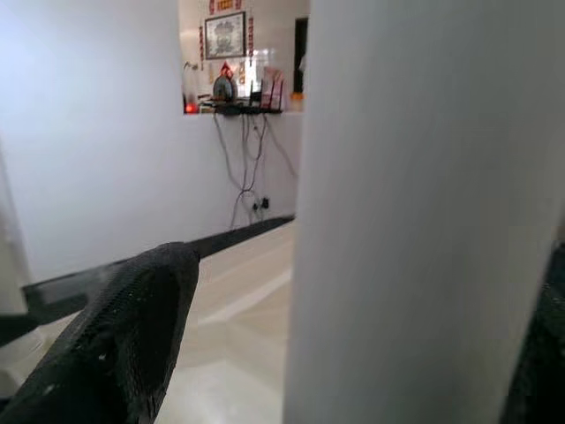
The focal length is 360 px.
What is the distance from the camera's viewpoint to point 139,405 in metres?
0.069

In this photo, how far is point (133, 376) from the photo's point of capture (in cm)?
6.7

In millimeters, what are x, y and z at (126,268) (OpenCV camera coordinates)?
(-33, 12, 76)

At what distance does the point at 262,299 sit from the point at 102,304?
0.349m

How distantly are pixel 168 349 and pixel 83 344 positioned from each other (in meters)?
0.023

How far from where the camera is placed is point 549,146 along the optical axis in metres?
0.041

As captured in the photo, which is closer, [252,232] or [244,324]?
[244,324]

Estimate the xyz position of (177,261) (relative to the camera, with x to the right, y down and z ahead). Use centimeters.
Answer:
(-2.5, 1.2, 8.5)

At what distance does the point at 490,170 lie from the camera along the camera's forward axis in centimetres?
4.2

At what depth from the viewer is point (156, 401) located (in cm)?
7.4

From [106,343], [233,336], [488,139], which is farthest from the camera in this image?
[233,336]

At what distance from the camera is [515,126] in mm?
41

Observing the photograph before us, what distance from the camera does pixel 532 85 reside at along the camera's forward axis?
39mm

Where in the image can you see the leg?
(423, 212)

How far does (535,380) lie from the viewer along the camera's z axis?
0.200ft

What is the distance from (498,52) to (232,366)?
1.045 feet

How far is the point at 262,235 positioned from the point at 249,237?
3.4 cm

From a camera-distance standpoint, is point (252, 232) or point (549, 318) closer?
point (549, 318)
